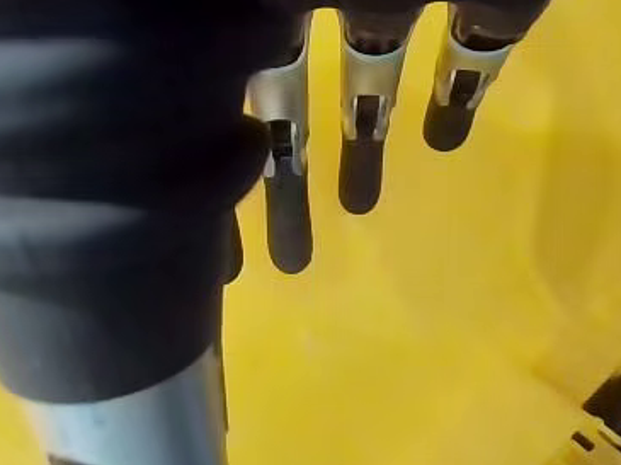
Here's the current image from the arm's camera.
Q: I'm trying to figure out if the spot at pixel (512, 24) or the spot at pixel (448, 96) is closer to the camera. Which?
A: spot at pixel (512, 24)
Q: Could you figure out which of the spot at pixel (286, 97) and the spot at pixel (407, 26) is farther away?
A: spot at pixel (286, 97)
Q: What distance is the spot at pixel (92, 9) from the camera at? Answer in centimetres. Number only.
A: 4.1
Q: Depth estimate for the spot at pixel (79, 242), please. Answer in centimetres. Number only.
A: 4.6
Q: What's the camera's distance to the spot at pixel (21, 167)? Answer in centimetres. Number only.
A: 4.5
Q: how far the spot at pixel (448, 96) from the spot at pixel (79, 242)
Answer in centimetres. Number only.
A: 11.3
